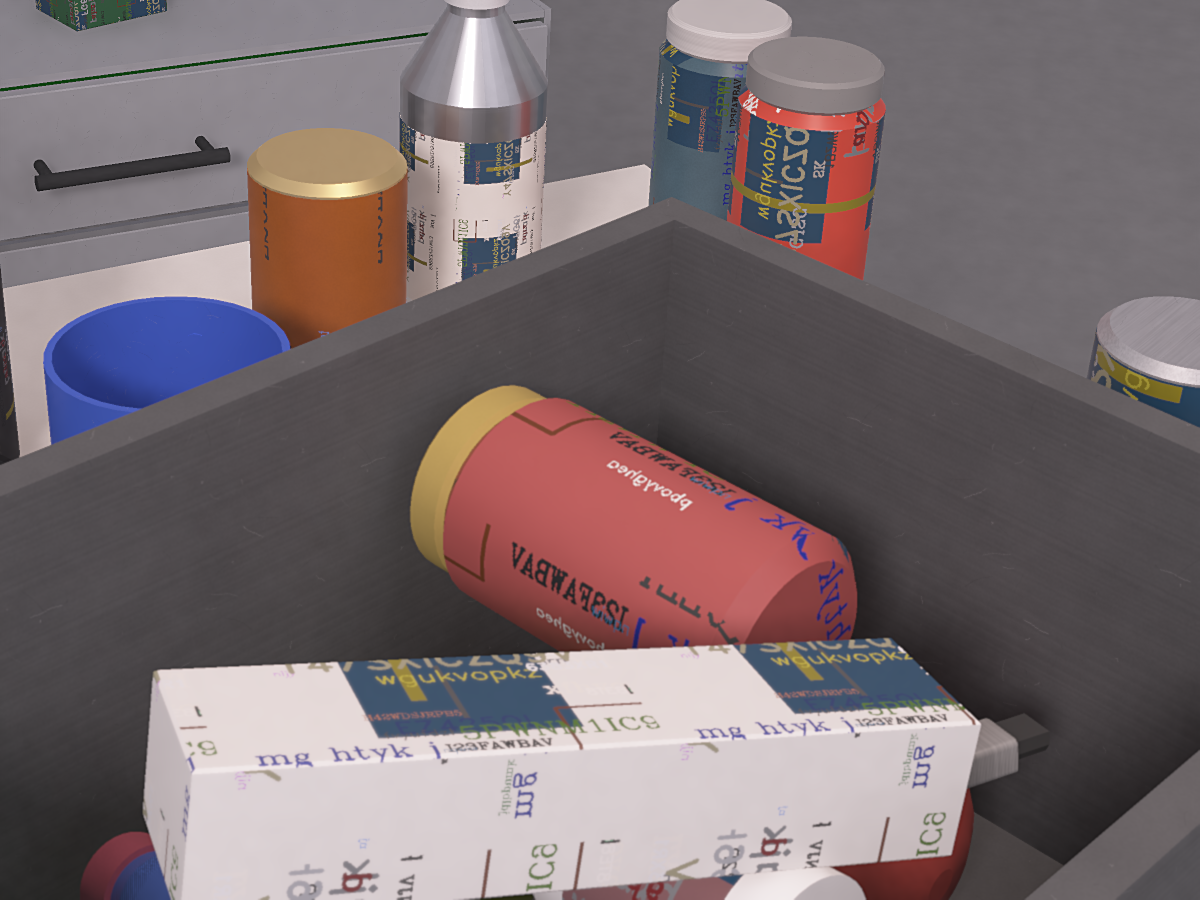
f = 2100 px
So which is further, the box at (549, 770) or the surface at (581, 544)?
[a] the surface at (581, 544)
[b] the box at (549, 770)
a
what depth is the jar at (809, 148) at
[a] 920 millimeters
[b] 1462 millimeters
a
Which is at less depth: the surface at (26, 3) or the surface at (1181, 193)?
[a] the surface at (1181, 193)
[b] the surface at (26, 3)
b
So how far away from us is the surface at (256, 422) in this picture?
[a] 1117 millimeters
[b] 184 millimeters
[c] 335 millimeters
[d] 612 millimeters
d
